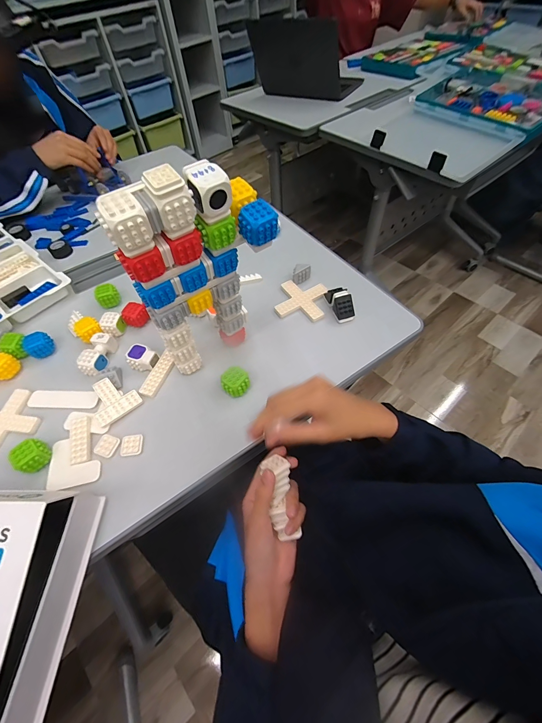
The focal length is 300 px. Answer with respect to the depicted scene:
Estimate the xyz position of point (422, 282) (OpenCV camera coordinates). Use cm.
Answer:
(71.5, -37.2, 143.6)

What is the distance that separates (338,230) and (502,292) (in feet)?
3.137

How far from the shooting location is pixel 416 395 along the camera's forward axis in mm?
1132

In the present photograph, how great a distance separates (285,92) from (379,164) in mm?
552

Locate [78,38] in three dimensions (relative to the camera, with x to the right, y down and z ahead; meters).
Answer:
(-1.007, -1.683, 1.590)

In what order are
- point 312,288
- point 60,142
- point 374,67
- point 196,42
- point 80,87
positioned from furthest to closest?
point 196,42
point 80,87
point 374,67
point 60,142
point 312,288

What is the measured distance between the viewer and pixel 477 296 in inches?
54.49

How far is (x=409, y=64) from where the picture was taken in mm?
1152

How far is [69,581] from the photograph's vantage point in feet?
1.061

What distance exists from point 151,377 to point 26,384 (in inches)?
7.88

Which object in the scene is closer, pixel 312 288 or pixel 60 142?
pixel 312 288

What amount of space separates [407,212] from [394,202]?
145 millimetres

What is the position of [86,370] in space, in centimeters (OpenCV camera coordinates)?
(-28.2, 1.4, 46.6)

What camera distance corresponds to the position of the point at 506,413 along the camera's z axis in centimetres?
105.0

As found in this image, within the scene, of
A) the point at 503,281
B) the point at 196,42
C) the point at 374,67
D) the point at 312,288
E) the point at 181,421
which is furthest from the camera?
the point at 196,42

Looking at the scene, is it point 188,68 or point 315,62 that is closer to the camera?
point 315,62

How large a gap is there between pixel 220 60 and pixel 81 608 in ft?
9.513

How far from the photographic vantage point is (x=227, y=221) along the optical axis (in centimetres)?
30.2

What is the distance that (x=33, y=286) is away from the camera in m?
0.598

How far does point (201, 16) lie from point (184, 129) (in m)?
0.570

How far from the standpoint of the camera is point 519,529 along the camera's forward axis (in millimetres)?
217

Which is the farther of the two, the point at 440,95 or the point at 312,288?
the point at 440,95

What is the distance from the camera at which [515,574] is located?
0.678 feet
